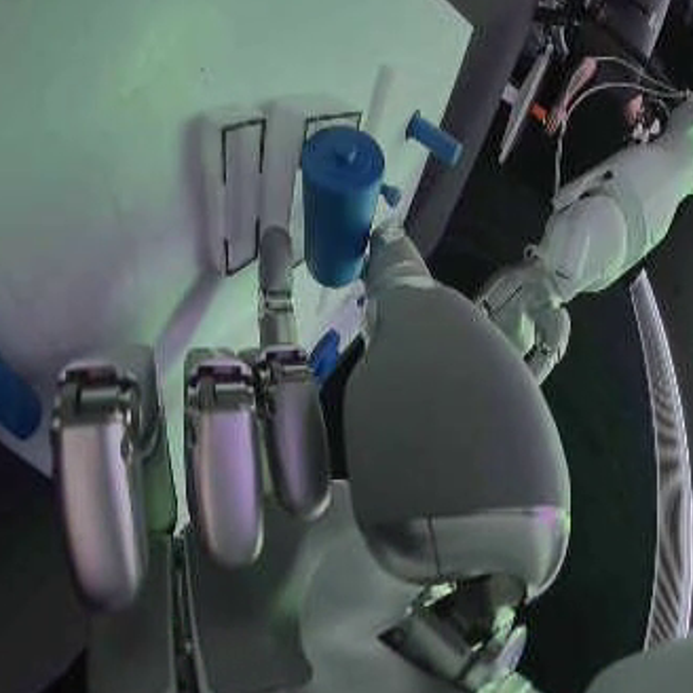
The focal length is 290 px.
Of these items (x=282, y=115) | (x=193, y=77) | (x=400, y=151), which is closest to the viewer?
(x=193, y=77)

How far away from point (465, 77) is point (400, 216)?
159 mm

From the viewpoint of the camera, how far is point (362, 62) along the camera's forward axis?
12.2 cm

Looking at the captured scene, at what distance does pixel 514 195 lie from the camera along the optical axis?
4.700 feet

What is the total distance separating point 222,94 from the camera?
0.255ft

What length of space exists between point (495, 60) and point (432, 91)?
24.9cm

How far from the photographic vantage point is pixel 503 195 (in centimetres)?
142.7

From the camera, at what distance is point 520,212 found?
1410 millimetres

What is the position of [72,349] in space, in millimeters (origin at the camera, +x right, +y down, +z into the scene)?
(-102, 3, 77)

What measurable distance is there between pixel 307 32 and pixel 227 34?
3.9 cm

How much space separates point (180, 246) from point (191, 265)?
0.036 feet

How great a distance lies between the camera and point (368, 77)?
0.434ft

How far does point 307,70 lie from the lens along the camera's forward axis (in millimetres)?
100

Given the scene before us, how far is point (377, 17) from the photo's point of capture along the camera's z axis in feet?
0.356

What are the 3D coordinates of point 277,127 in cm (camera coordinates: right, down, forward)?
(-2.5, -6.4, 9.1)

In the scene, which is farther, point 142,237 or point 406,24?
point 406,24

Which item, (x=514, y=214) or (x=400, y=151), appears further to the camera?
(x=514, y=214)

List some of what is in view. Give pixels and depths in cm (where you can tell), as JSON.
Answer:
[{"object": "small slotted fixture", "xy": [252, 174], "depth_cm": 9.7}, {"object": "blue cylinder", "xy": [336, 205]}]
